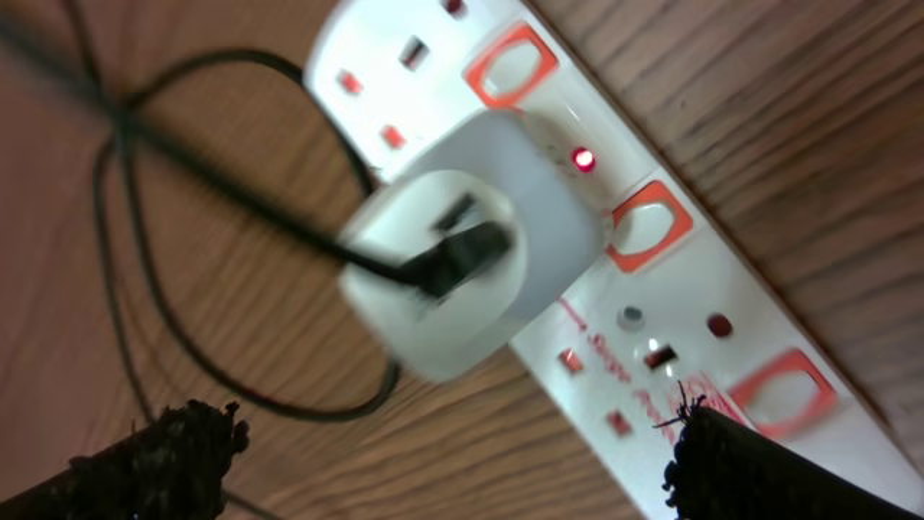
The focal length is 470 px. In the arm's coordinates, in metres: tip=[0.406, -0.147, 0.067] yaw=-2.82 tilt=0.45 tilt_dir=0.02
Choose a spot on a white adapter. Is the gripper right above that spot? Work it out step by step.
White adapter: at (482, 178)
Spot straight below the gripper: (530, 328)
Offset right in the image ≈ -0.003 m
Offset up in the image ≈ 0.048 m
Image right, in the arm's axes = (cos(yaw), sin(yaw)) = (cos(-2.82), sin(-2.82)) = (-0.949, -0.316)
Image up, in the arm's axes = (-sin(yaw), cos(yaw)) = (0.316, -0.949)
Move = offset right * image right + offset up * image up = -0.003 * (-0.949, -0.316) + 0.048 * (0.316, -0.949) = (0.018, -0.045) m
Target = tip + move = (0.406, -0.147) + (0.018, -0.045) = (0.424, -0.192) m
Length of the move = sqrt(0.018^2 + (-0.045)^2) = 0.048 m
Lined up (within 0.02 m)? 0.048 >= 0.02, so no
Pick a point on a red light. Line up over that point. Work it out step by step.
Red light: at (585, 161)
Spot straight below the gripper: (530, 328)
Offset right in the image ≈ 0.011 m
Offset up in the image ≈ 0.050 m
Image right, in the arm's axes = (cos(yaw), sin(yaw)) = (cos(-2.82), sin(-2.82)) = (-0.949, -0.316)
Image up, in the arm's axes = (-sin(yaw), cos(yaw)) = (0.316, -0.949)
Move = offset right * image right + offset up * image up = 0.011 * (-0.949, -0.316) + 0.050 * (0.316, -0.949) = (0.005, -0.051) m
Target = tip + move = (0.406, -0.147) + (0.005, -0.051) = (0.411, -0.198) m
Length of the move = sqrt(0.005^2 + (-0.051)^2) = 0.051 m
Lined up to begin with (within 0.02 m)? 0.051 >= 0.02, so no
